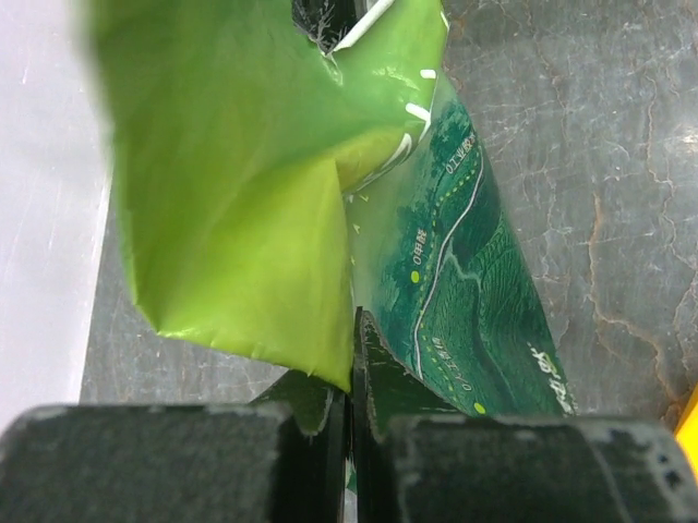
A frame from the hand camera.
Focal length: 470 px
Operator: Which of the surface at (17, 189) and the surface at (624, 405) is the camera farther from?
Robot: the surface at (17, 189)
Operator: If I'm looking through this camera, how far away is the surface at (283, 259)?
Robot: about 9.9 cm
Operator: What's the camera depth reading for the surface at (591, 281)?
Robot: about 30.1 cm
